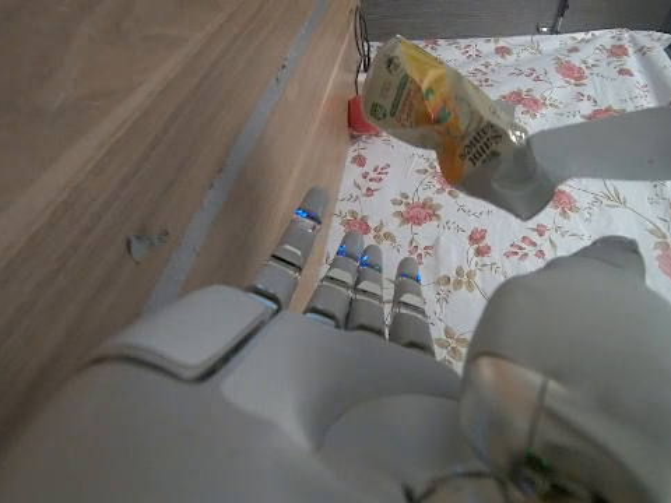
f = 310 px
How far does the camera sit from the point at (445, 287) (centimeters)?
approx. 48.3cm
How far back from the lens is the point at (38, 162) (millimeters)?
approx. 143mm
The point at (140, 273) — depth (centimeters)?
approx. 19.0cm
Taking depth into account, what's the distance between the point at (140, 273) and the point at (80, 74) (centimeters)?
approx. 8.8cm
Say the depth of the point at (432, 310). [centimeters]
approx. 46.4cm
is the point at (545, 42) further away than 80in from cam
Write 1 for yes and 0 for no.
0
